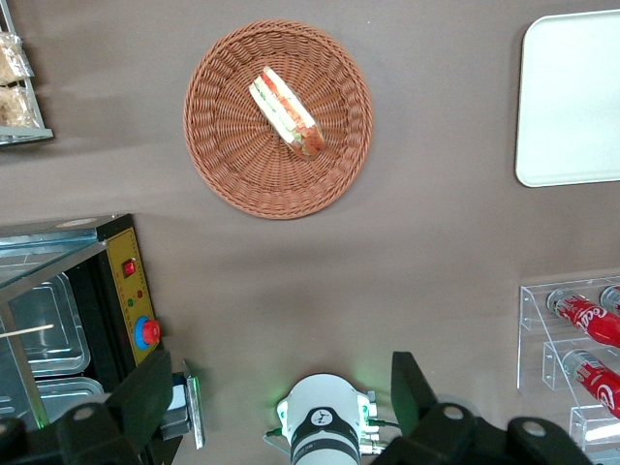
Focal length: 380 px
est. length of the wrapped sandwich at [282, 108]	15 cm
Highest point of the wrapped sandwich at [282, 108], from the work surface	13 cm
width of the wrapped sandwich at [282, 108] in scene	5 cm
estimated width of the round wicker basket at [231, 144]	29 cm
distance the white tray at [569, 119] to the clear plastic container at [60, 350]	92 cm
